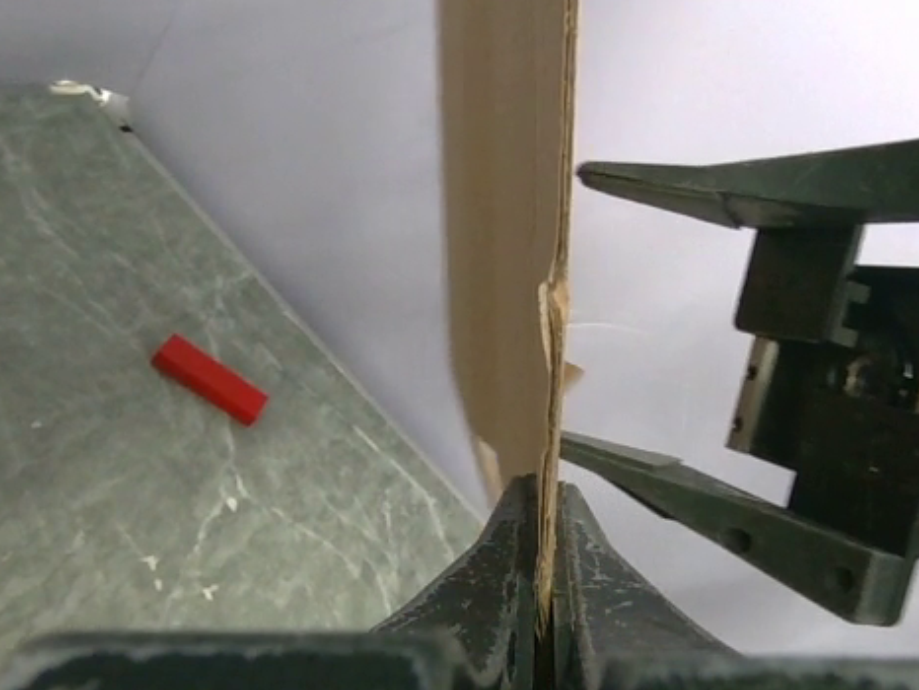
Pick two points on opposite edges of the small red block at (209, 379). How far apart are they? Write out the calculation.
True span ≈ 8.5 cm
Endpoints: (161, 347), (258, 412)
Span in pixels = √((258 − 161)² + (412 − 347)²) = 117 px
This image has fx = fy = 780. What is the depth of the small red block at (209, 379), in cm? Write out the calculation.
Distance = focal length × true span / span in pixels = 780 × 8.5 / 117 = 56.7 cm
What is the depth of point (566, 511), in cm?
12.2
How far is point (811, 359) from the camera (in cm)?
27.7
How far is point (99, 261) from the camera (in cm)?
60.1
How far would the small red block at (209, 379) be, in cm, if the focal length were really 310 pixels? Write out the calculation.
Distance = focal length × true span / span in pixels = 310 × 8.5 / 117 = 22.5 cm
